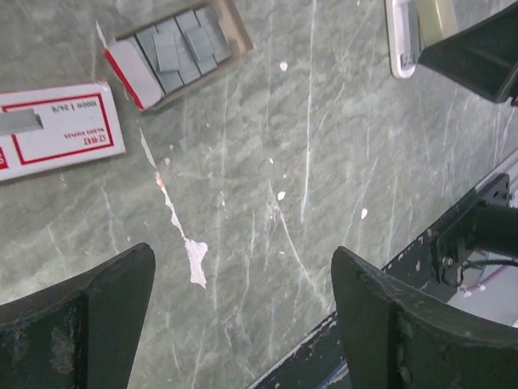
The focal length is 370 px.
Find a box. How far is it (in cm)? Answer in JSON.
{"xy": [27, 132], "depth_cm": 16.7}
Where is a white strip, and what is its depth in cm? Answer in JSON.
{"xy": [195, 247], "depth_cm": 24.8}
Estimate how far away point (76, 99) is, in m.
0.176
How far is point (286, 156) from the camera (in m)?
0.282
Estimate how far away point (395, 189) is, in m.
0.376
